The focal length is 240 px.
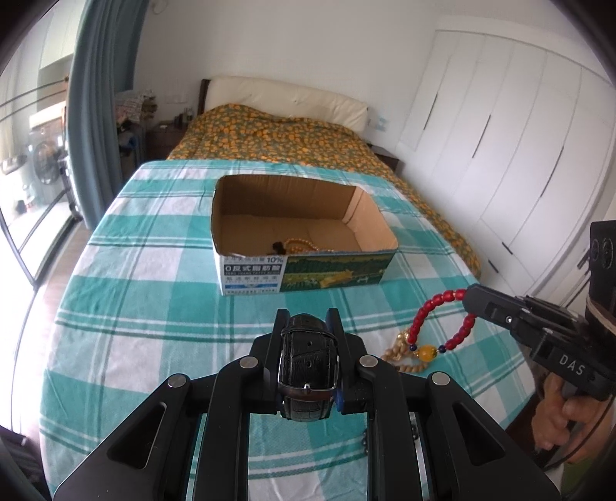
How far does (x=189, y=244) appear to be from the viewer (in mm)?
385

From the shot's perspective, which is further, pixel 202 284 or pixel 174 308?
pixel 202 284

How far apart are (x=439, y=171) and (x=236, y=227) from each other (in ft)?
7.92

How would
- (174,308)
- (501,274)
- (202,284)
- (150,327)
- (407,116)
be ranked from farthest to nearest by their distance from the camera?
(407,116) → (501,274) → (202,284) → (174,308) → (150,327)

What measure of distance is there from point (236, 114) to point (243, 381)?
2.15m

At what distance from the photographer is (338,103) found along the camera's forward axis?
205.2 centimetres

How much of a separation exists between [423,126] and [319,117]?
124.2 cm

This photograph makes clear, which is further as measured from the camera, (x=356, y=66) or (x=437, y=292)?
(x=356, y=66)

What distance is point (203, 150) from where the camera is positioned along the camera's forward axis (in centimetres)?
143.2

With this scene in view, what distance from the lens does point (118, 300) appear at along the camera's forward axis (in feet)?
0.87

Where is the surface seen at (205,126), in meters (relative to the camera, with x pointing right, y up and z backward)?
(-0.837, 1.081, -1.657)

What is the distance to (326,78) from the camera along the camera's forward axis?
196.0cm

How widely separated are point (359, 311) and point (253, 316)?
165 mm

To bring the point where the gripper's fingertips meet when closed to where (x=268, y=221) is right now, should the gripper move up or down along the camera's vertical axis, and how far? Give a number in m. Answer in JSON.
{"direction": "up", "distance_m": 0.104}

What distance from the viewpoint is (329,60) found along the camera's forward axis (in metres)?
1.82

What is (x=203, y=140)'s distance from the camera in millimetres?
1553

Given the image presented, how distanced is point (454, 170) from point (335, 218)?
82.58 inches

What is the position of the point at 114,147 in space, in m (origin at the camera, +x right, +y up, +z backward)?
(-1.430, 0.804, -1.209)

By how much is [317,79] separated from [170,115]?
1.54 meters

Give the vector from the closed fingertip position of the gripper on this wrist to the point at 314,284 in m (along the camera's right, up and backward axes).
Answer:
(0.014, -0.011, -0.235)

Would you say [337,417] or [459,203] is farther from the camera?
[459,203]

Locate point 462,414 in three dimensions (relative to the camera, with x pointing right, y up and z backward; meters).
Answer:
(0.049, -0.049, -0.049)

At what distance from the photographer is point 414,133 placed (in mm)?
2384

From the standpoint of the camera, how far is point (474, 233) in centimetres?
175.8

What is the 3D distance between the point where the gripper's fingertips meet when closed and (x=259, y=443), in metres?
0.18

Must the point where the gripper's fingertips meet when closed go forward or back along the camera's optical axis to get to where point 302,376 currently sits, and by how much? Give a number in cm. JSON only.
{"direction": "back", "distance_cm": 5.7}

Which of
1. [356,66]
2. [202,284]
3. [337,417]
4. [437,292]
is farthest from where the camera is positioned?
[356,66]
